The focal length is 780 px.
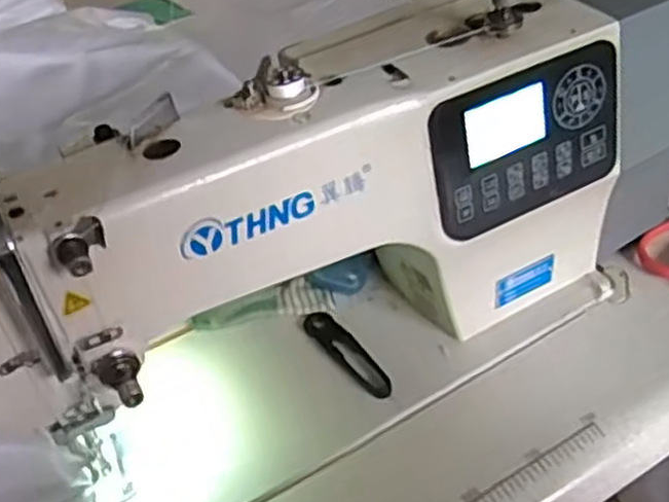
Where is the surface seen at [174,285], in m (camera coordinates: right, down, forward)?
(-0.093, 0.020, 0.458)

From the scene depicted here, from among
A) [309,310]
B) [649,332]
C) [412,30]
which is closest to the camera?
[412,30]

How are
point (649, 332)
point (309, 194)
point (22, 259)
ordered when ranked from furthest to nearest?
point (649, 332) → point (309, 194) → point (22, 259)

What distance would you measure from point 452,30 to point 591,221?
0.198 m

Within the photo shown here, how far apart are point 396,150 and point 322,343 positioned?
8.13 inches

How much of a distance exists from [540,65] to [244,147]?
20.1 centimetres

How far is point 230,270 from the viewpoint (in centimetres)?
47.3

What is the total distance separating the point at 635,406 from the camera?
21.41 inches

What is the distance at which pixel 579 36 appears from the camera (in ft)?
1.663

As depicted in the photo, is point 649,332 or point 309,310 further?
point 309,310

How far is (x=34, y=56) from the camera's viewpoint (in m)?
1.541

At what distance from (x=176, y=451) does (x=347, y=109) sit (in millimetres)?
282

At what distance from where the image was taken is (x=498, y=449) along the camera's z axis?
53.6cm

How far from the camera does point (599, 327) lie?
602mm

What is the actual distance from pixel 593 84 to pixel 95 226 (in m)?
0.335

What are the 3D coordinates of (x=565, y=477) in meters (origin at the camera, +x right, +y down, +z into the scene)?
(0.154, 0.151, 0.523)

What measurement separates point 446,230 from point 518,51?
4.94 inches

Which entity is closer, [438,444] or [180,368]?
[438,444]

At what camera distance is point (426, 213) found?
0.508m

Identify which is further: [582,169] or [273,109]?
[582,169]

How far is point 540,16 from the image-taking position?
1.713ft

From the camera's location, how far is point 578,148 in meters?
0.541

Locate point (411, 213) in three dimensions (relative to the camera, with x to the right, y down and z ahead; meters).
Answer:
(0.050, -0.024, 0.504)
